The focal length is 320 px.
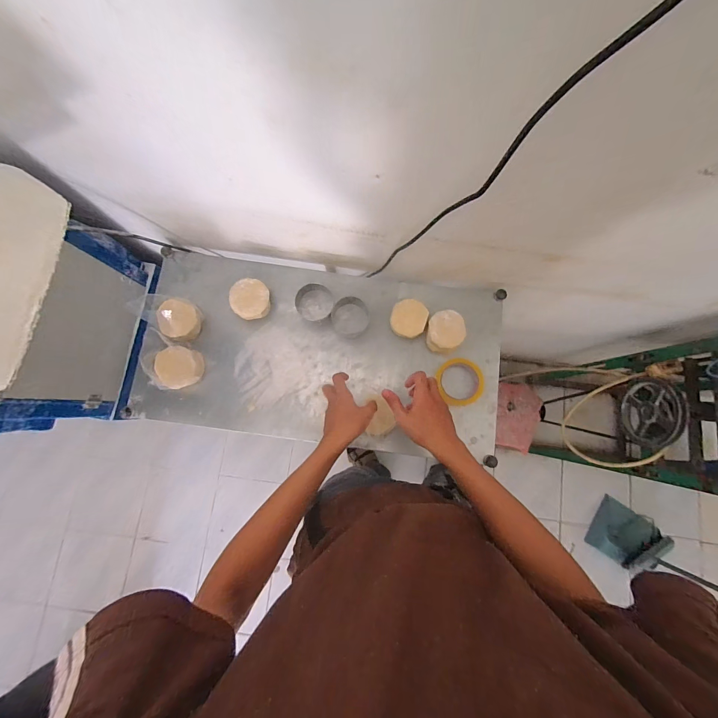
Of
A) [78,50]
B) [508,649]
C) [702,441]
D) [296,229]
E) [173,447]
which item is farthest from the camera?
[173,447]

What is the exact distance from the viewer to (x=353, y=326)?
721 millimetres

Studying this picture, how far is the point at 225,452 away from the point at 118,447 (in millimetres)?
521

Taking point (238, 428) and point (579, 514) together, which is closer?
point (238, 428)

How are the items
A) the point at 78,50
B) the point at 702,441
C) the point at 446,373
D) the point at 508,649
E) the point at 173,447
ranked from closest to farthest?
the point at 508,649 → the point at 78,50 → the point at 446,373 → the point at 702,441 → the point at 173,447

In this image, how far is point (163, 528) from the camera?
52.37 inches

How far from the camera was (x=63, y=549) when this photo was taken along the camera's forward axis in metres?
1.425

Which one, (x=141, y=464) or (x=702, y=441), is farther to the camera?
(x=141, y=464)

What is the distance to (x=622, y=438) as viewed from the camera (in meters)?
1.085

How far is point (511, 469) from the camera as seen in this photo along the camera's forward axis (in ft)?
4.909

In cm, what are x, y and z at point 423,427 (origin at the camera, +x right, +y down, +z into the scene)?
(10.3, 10.9, 50.6)

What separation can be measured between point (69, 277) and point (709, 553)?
7.807 ft

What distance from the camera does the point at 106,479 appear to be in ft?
4.761

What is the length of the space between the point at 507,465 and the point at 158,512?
1.562m

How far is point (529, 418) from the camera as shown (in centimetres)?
124.2

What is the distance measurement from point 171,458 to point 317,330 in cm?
107.0

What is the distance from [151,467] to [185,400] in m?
0.947

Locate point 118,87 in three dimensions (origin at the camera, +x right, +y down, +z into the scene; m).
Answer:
(-0.283, -0.319, 0.374)

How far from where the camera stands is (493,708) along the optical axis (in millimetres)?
225

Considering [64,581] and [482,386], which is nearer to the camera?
[482,386]

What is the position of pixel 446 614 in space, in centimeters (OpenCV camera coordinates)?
(7.8, 22.7, 28.3)

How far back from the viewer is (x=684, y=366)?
2.707 feet

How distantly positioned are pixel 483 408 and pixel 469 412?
32 mm
